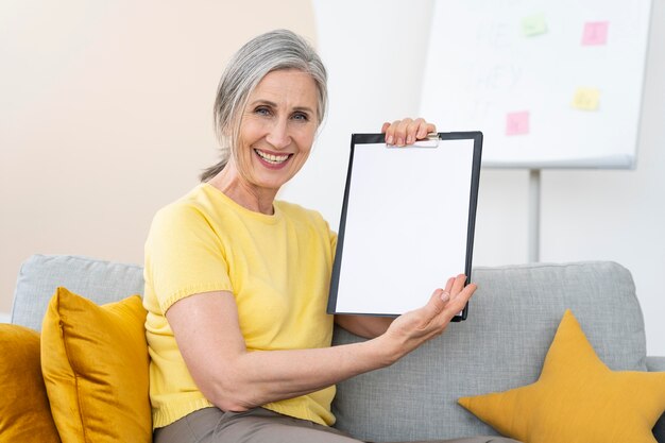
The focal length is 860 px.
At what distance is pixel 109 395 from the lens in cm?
151

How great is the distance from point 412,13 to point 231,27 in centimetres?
76

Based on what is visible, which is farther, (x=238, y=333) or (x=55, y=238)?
(x=55, y=238)

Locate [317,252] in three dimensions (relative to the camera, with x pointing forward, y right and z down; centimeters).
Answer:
(188, -3, 7)

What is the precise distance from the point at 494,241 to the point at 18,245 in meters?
2.01

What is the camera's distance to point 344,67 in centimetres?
357

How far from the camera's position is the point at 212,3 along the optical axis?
11.8ft

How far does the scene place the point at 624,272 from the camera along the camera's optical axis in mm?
2018

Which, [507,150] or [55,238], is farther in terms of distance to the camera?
[55,238]

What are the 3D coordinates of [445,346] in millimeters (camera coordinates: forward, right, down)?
(1911, 251, 279)

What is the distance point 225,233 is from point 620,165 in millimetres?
1696

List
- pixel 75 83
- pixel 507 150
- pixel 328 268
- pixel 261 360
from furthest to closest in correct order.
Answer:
pixel 75 83
pixel 507 150
pixel 328 268
pixel 261 360

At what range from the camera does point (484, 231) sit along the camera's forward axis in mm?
3471

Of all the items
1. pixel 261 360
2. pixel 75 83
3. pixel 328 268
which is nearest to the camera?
pixel 261 360

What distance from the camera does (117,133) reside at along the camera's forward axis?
3.65m

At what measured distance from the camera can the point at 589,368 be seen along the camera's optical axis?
5.87 ft

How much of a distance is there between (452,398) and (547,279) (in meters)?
0.37

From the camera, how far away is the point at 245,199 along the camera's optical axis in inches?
72.1

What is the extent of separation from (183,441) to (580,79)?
204cm

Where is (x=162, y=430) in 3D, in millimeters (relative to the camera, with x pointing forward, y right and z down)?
(1621, -321, 395)

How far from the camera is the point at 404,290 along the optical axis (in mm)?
1712

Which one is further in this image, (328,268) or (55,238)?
(55,238)

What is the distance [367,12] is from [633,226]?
54.0 inches
